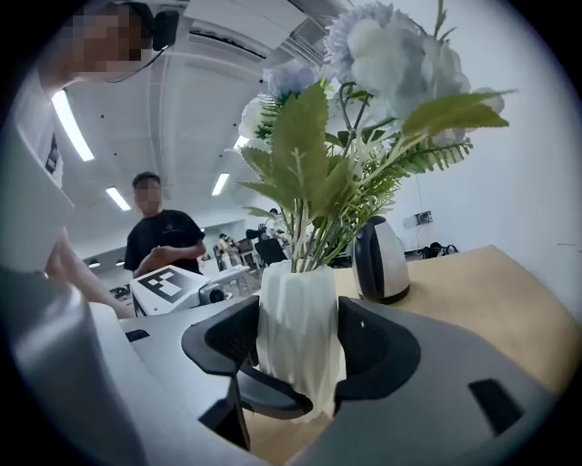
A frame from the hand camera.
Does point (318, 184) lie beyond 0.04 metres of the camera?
yes
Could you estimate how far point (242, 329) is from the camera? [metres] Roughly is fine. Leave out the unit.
0.06
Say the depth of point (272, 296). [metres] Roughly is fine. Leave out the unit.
0.08
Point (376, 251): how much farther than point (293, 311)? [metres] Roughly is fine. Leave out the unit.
0.19
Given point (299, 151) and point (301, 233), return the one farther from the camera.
point (301, 233)
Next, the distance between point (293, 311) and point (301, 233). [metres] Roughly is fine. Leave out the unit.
0.05
